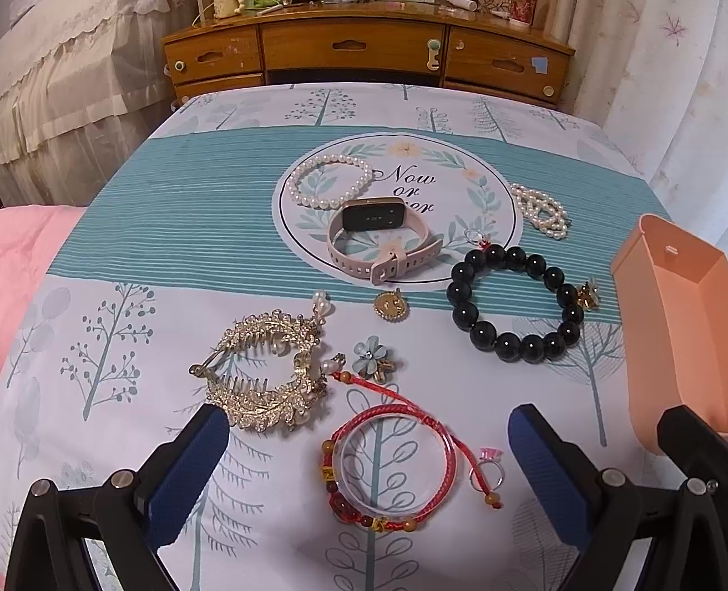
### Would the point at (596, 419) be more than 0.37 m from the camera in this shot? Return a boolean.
False

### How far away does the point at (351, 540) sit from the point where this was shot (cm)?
About 12.6 cm

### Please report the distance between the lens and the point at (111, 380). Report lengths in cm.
About 16.9 cm

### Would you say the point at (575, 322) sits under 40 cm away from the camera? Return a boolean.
True

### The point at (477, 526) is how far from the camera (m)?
About 0.128 m

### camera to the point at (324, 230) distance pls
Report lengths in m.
About 0.240 m

